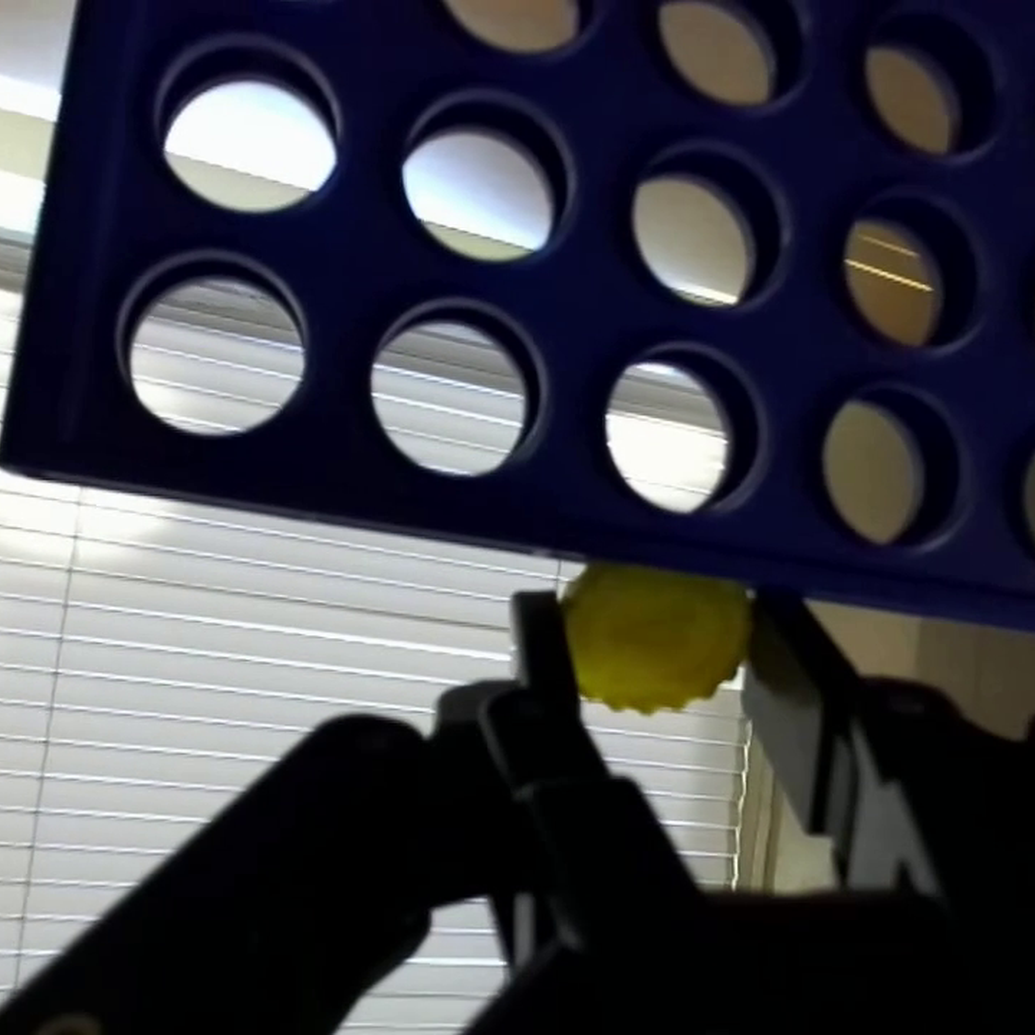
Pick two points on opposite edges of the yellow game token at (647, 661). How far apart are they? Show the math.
Real span ≈ 2.2 cm
Opposite edges: (640, 713), (662, 571)
Span in the image = √((662 - 640)² + (713 - 571)²) = 144 px
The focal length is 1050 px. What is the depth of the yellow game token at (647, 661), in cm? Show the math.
Distance from the camera = focal length · real span / span in the image = 1050 · 2.2 / 144 = 16.0 cm
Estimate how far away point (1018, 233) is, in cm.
17.4
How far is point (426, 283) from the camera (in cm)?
15.3
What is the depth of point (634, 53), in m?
0.161
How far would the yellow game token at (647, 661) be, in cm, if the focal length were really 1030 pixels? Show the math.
Distance from the camera = focal length · real span / span in the image = 1030 · 2.2 / 144 = 15.7 cm
